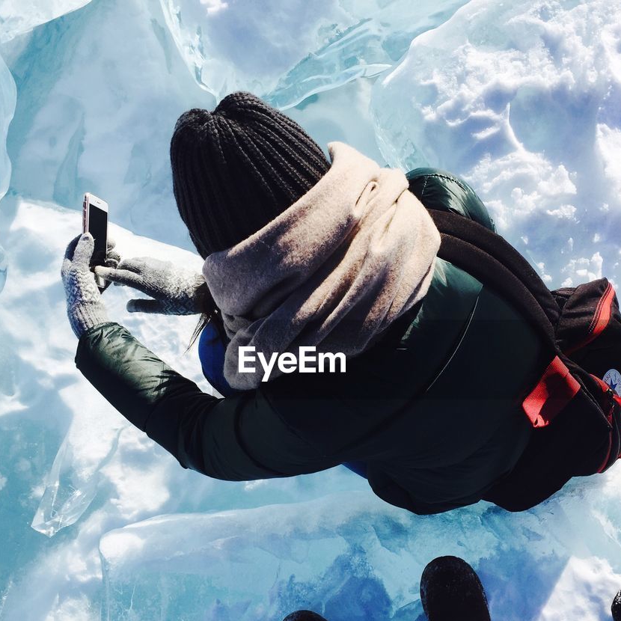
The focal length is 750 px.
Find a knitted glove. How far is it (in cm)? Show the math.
Pixel: (157, 284)
Opposite edges: (98, 269), (194, 295)
Apparent size = sqrt((194 - 98)^2 + (295 - 269)^2) = 99 px
True size: about 16.3 cm
Depth = focal length * true size / apparent size = 750 * 16.3 / 99 = 123.5 cm
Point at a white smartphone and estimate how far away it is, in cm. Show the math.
Pixel: (96, 231)
Opposite edges: (93, 194), (102, 290)
Apparent size = sqrt((102 - 93)^2 + (290 - 194)^2) = 96 px
True size: about 15.6 cm
Depth = focal length * true size / apparent size = 750 * 15.6 / 96 = 121.9 cm
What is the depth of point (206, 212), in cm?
81.4
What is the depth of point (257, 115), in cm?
81.0
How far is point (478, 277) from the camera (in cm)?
90.1
